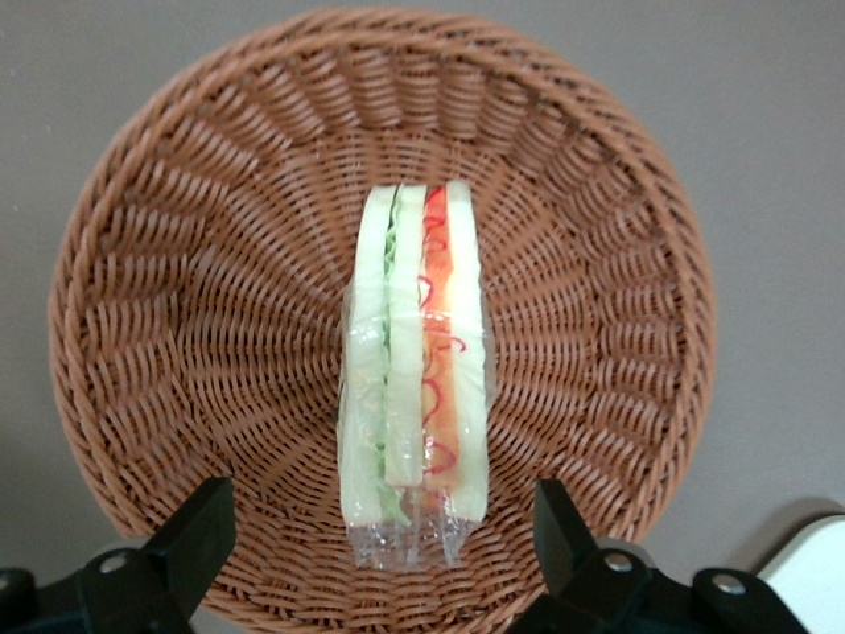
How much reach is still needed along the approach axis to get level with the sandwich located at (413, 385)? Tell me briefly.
Looks like 0.017 m.
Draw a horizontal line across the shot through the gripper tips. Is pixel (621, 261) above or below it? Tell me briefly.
In the shot, pixel (621, 261) is above the gripper tips.
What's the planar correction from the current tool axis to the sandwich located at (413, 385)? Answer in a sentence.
It's 0.008 m right and 0.029 m up in the gripper's frame.
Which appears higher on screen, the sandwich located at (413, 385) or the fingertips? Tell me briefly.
In the photo, the sandwich located at (413, 385) appears higher than the fingertips.
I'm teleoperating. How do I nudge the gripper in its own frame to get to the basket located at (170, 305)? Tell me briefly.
It needs 0.116 m left, 0.045 m up and 0.103 m forward.
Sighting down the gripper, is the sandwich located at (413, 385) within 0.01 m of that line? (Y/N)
N
